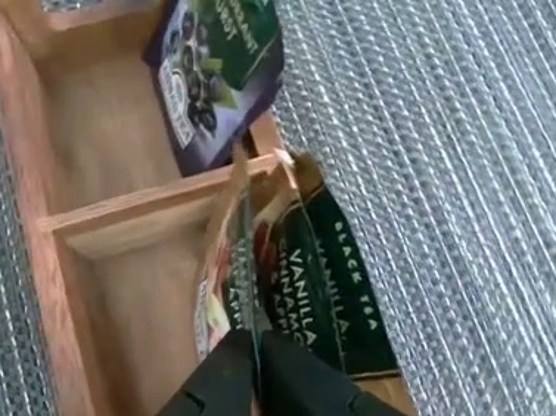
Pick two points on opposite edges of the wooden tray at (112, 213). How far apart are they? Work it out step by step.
Actual span ≈ 5.6 cm
Opposite edges: (24, 228), (220, 189)
Apparent span = sqrt((220 - 24)^2 + (228 - 189)^2) = 200 px
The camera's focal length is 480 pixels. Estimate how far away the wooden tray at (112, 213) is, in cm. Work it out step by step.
Depth = focal length * actual span / apparent span = 480 * 5.6 / 200 = 13.4 cm
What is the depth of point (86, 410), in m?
0.123
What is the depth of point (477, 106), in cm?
19.1
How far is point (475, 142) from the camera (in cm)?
18.8
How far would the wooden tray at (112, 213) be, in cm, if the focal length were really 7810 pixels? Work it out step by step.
Depth = focal length * actual span / apparent span = 7810 * 5.6 / 200 = 218.7 cm
